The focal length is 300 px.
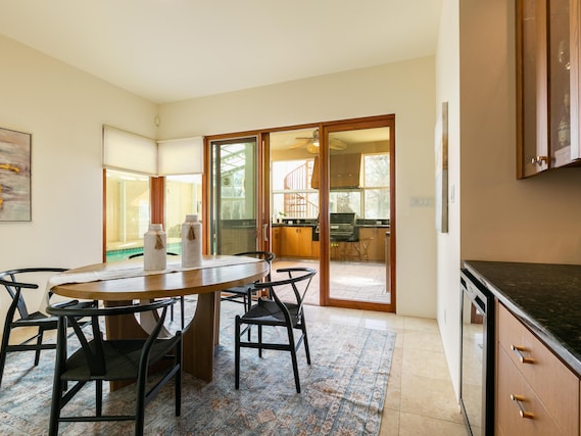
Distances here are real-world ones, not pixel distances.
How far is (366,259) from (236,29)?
3045 mm

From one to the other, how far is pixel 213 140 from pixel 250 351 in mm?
3067

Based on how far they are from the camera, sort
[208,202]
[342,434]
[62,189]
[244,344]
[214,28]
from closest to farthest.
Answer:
[342,434]
[244,344]
[214,28]
[62,189]
[208,202]

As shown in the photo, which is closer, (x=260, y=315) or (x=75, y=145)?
(x=260, y=315)

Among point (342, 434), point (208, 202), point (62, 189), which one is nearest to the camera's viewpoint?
point (342, 434)

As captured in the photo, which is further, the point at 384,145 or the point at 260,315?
the point at 384,145

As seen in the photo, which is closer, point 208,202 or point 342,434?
point 342,434

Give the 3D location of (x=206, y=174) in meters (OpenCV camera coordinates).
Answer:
(-1.23, -0.65, 4.48)

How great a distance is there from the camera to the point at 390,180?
11.5ft

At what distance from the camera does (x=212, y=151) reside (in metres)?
4.50

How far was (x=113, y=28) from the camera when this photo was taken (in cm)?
286

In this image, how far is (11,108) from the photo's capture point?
3.05 metres

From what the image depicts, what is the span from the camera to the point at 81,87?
12.0ft

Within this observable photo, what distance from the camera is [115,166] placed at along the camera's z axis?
406 centimetres

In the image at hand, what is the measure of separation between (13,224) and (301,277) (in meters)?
3.04

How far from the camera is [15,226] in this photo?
3074 mm

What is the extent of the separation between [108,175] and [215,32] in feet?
8.01

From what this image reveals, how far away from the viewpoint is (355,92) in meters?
3.60

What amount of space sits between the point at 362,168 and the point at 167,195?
3.04m

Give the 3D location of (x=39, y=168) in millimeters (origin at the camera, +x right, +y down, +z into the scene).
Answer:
(-2661, -519, 3260)

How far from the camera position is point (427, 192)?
3.28m

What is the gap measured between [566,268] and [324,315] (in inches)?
93.5

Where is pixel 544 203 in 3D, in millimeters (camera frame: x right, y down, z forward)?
(1362, -76, 1581)
